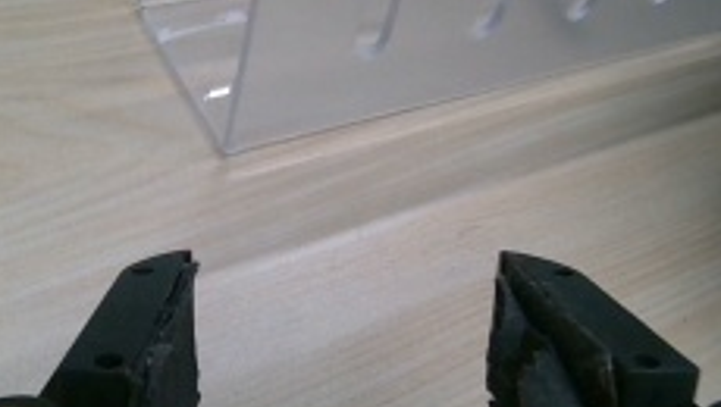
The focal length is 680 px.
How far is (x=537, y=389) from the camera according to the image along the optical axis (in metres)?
0.088

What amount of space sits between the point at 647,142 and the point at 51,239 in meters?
0.194

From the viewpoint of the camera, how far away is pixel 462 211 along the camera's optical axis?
19.8cm

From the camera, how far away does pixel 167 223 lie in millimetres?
166

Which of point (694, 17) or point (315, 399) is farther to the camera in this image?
point (694, 17)

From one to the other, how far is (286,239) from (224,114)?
0.143 ft

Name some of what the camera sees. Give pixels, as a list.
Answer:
- clear acrylic rack [377,23]

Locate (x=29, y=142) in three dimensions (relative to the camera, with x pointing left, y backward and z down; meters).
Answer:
(0.085, -0.169, -0.016)

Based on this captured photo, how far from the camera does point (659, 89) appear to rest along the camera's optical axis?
10.50 inches

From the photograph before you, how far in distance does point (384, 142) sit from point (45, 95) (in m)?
0.096

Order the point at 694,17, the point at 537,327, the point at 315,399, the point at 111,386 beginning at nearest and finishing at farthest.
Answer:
1. the point at 111,386
2. the point at 537,327
3. the point at 315,399
4. the point at 694,17

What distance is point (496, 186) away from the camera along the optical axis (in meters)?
0.209

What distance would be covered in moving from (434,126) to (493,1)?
0.041m

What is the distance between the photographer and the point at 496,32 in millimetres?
205

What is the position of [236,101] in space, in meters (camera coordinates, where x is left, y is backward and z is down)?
(0.031, -0.169, -0.025)

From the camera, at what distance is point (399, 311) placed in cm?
17.0

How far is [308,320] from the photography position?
160 millimetres

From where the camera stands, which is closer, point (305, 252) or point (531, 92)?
point (305, 252)
